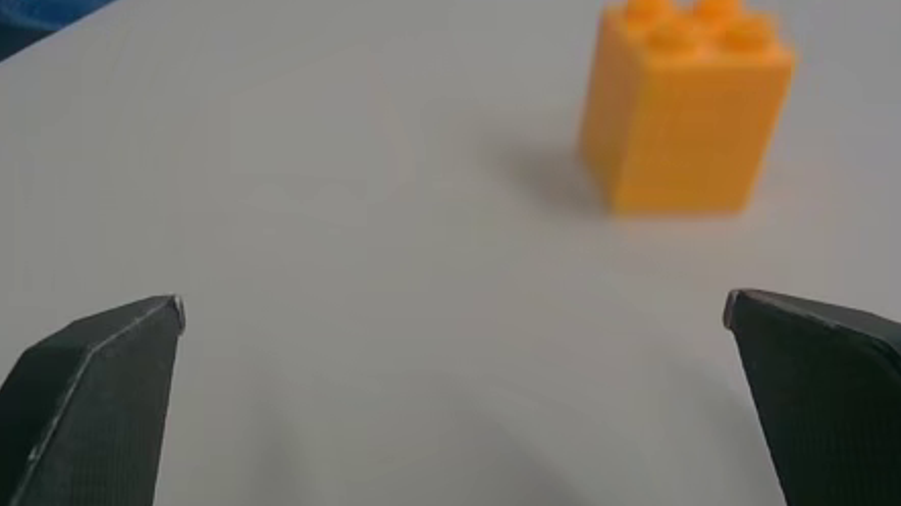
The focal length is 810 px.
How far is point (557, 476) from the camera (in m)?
0.123
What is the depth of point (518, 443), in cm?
12.9
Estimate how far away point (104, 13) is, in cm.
29.8
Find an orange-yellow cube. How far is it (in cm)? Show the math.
Position in the image: (687, 100)
Edge pixels: (587, 86), (778, 118)
Size in pixels = sqrt((778 - 587)^2 + (118 - 86)^2) = 194 px
Real size ≈ 4.3 cm
Depth = focal length * real size / size in pixels = 810 * 4.3 / 194 = 18.0 cm
